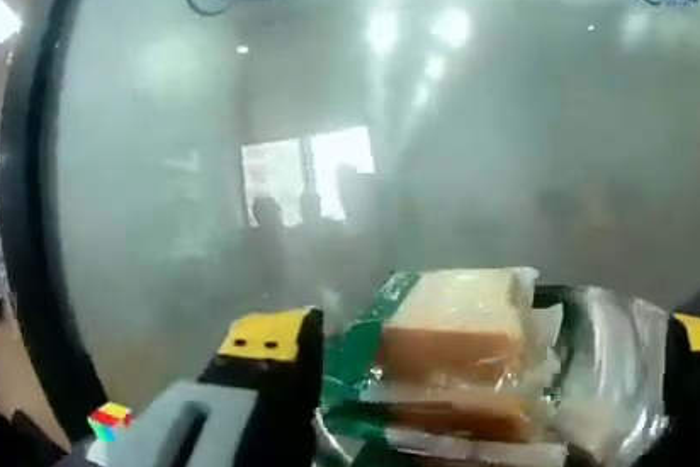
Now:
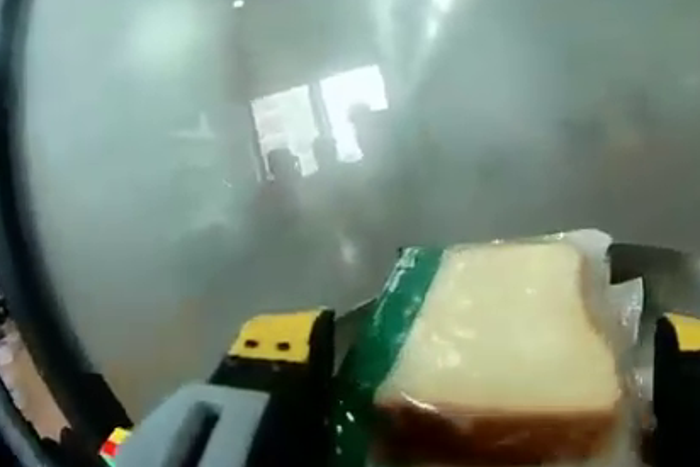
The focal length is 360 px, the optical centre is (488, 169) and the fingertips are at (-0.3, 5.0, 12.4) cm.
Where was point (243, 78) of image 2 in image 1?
[240, 122]
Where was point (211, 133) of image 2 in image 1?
[201, 169]
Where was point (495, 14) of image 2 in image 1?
[485, 87]
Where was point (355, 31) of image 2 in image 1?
[349, 92]
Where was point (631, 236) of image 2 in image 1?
[566, 281]
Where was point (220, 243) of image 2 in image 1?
[202, 276]
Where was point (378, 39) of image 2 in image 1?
[369, 103]
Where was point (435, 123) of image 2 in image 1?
[418, 188]
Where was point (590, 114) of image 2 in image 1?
[568, 188]
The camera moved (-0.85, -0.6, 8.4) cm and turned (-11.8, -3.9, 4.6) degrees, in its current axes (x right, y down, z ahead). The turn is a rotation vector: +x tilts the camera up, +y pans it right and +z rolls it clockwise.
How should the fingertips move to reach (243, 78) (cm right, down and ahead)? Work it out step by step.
Match in image 1: (240, 122)
Lens distortion: too large to triangulate
Depth ≈ 22.2 cm
Right of the camera ≈ -18.7 cm
Down from the camera ≈ -6.9 cm
Offset = (right, down, depth) - fingertips = (-18.7, -6.9, 22.2) - (-0.3, 5.0, 12.4) = (-18.4, -11.9, 9.8) cm
Between the fingers? no
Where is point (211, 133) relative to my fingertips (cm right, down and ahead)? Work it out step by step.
Match in image 1: (201, 169)
Lens distortion: too large to triangulate
Depth ≈ 21.8 cm
Right of the camera ≈ -21.6 cm
Down from the camera ≈ -2.8 cm
Offset = (right, down, depth) - fingertips = (-21.6, -2.8, 21.8) - (-0.3, 5.0, 12.4) = (-21.3, -7.8, 9.4) cm
Between the fingers? no
